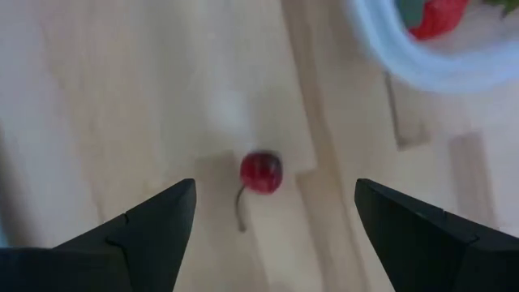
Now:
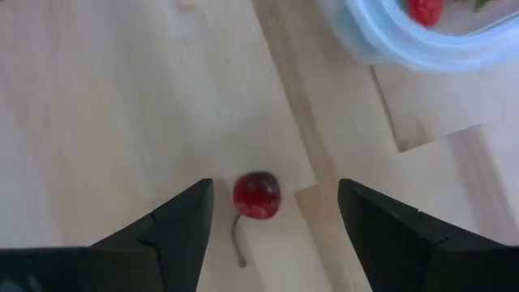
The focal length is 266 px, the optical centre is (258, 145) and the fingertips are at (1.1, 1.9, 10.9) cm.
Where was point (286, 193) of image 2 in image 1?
[288, 172]
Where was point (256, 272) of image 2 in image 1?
[254, 239]
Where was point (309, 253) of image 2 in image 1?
[302, 227]
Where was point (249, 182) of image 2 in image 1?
[255, 160]
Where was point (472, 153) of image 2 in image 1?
[467, 157]
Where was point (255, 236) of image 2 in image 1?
[256, 207]
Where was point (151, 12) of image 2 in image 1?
out of view
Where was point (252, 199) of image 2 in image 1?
[256, 176]
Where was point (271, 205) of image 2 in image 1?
[273, 182]
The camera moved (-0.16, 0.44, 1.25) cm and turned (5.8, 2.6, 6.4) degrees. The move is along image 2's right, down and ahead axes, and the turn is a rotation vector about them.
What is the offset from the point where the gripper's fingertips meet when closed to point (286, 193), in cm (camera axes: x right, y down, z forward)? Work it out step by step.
In image 1: (288, 172)
Lens distortion: small
Corrected for the turn = (288, 172) rotated by (-5.8, -2.6, -6.4) degrees = (281, 196)
Parallax in x = 281 - 286 = -5 px, too small to triangulate
Estimated depth ≈ 13.3 cm
Right of the camera = (x - centre x) · depth / focal length = (286 - 258) · 13.3 / 266 = 1.4 cm
Down from the camera = (y - centre y) · depth / focal length = (193 - 145) · 13.3 / 266 = 2.4 cm
Offset = (right, down, depth) - fingertips = (1.4, 2.4, 13.3) - (1.1, 1.9, 10.9) = (0.3, 0.5, 2.4) cm
Would the fingertips close on that exact spot? no
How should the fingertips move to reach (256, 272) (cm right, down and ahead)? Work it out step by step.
In image 1: (254, 239)
Lens distortion: small
Corrected for the turn = (254, 239) rotated by (-5.8, -2.6, -6.4) degrees = (254, 271)
Parallax in x = 254 - 256 = -2 px, too small to triangulate
Estimated depth ≈ 13.4 cm
Right of the camera = (x - centre x) · depth / focal length = (256 - 258) · 13.4 / 266 = -0.1 cm
Down from the camera = (y - centre y) · depth / focal length = (272 - 145) · 13.4 / 266 = 6.4 cm
Offset = (right, down, depth) - fingertips = (-0.1, 6.4, 13.4) - (1.1, 1.9, 10.9) = (-1.2, 4.5, 2.5) cm
Would the fingertips close on that exact spot? no
